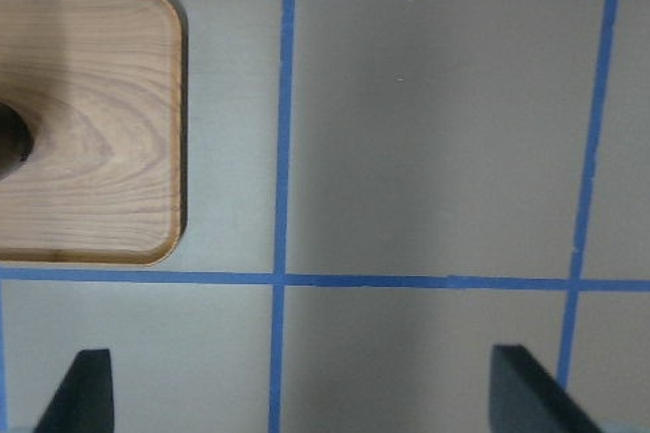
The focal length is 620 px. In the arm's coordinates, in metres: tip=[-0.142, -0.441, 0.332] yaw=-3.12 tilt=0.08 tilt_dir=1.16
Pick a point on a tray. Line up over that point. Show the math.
Tray: at (86, 60)
Where the gripper would land: (278, 138)
Gap right in the picture: about -0.149 m
Gap up in the picture: about 0.062 m
Picture right, in the arm's axes = (cos(yaw), sin(yaw)) = (cos(-3.12), sin(-3.12)) = (-1.000, -0.022)
Picture up, in the arm's axes = (-sin(yaw), cos(yaw)) = (0.022, -1.000)
Move = gap right * picture right + gap up * picture up = -0.149 * (-1.000, -0.022) + 0.062 * (0.022, -1.000) = (0.150, -0.059) m
New position = tip + move = (-0.142, -0.441) + (0.150, -0.059) = (0.008, -0.500) m
Length of the move = sqrt(0.150^2 + (-0.059)^2) = 0.161 m
Lined up to begin with (within 0.02 m)? 0.161 >= 0.02, so no
